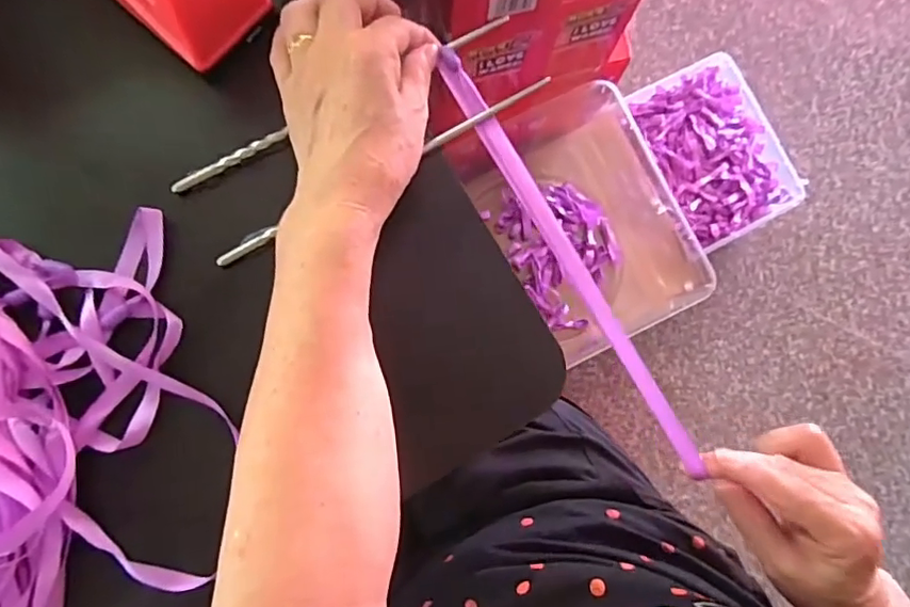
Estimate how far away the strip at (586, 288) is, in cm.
34.6
